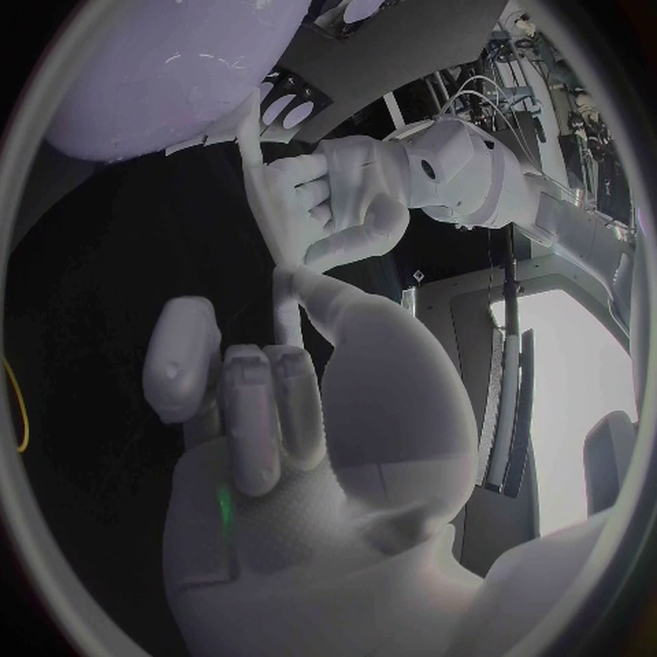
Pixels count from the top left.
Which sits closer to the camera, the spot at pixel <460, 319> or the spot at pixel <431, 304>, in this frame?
spot at pixel <460, 319>
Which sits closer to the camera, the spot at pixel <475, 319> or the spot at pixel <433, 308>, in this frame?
spot at pixel <475, 319>
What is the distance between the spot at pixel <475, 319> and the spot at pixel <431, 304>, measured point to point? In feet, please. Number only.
2.7
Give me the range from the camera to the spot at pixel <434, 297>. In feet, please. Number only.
9.4
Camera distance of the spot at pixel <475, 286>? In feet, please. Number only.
8.0
